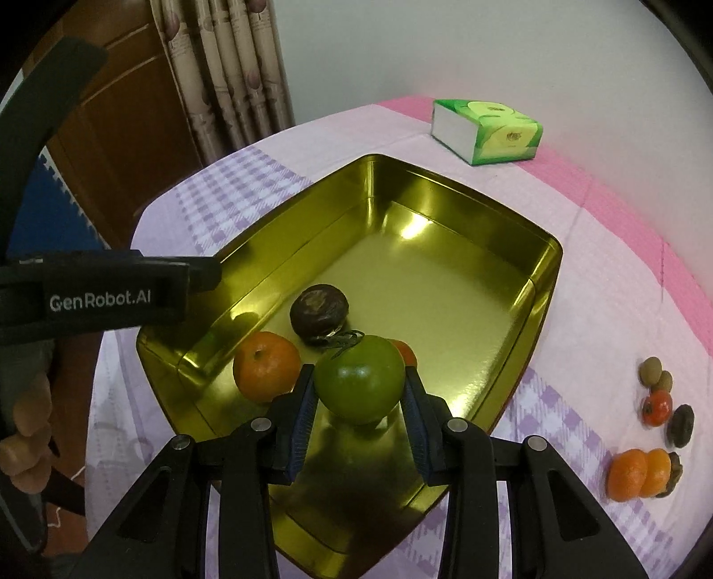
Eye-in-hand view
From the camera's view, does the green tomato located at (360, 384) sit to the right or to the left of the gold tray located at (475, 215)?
left
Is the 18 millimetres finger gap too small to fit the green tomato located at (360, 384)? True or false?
True.
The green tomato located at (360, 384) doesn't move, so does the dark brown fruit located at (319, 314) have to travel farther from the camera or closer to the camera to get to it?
closer
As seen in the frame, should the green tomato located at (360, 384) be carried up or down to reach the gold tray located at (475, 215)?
up
